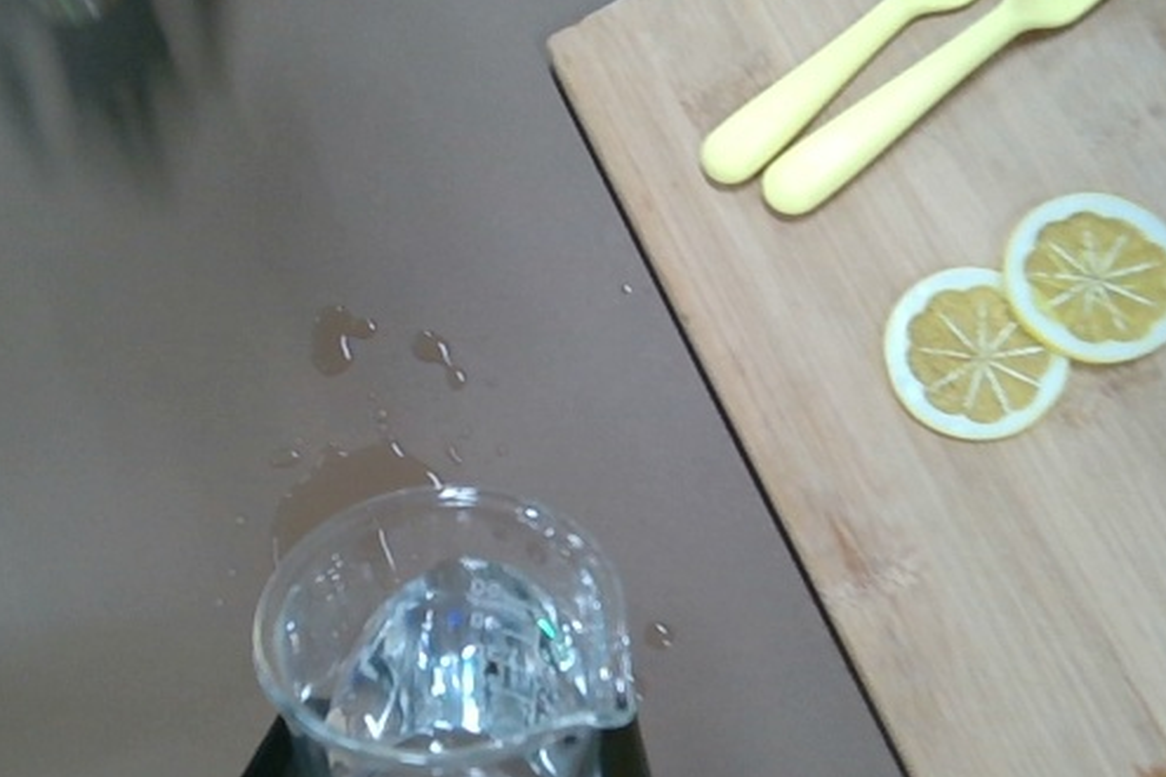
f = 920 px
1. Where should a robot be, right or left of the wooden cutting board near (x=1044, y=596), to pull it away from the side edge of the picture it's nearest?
left
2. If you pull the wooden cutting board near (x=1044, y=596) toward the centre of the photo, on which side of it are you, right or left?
left
